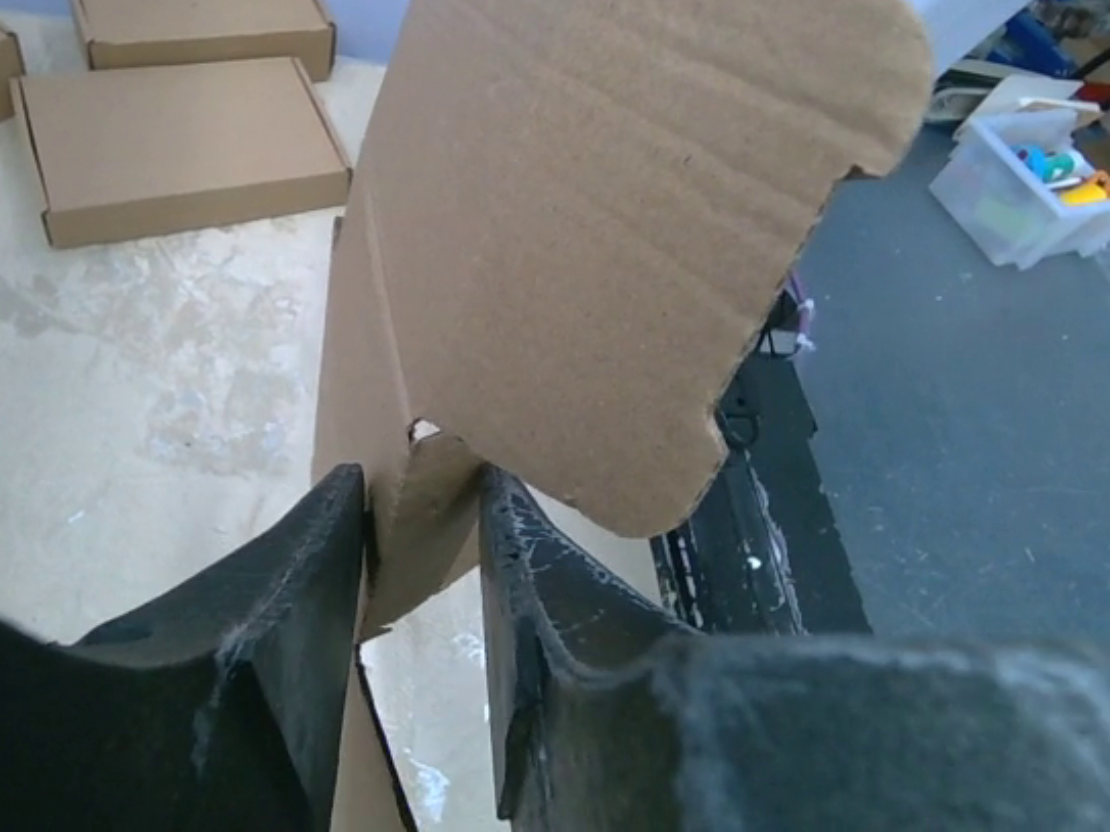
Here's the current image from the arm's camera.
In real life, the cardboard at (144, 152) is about 20 centimetres long.
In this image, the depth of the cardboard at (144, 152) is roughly 53 centimetres.
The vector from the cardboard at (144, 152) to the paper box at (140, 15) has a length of 13 centimetres.
